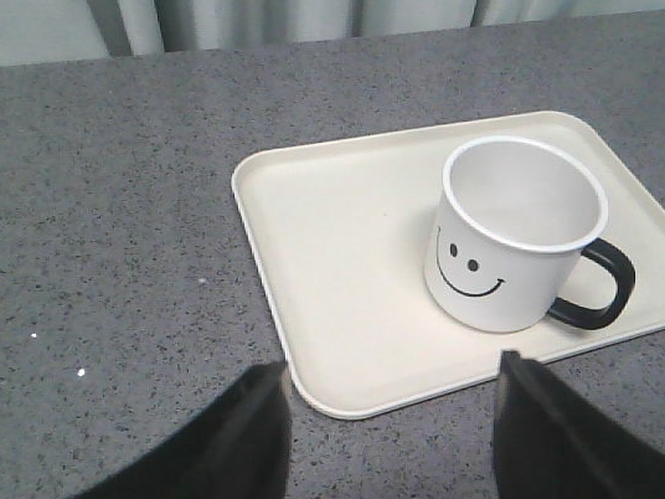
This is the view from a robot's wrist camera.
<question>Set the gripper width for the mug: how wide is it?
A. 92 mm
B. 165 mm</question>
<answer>A</answer>
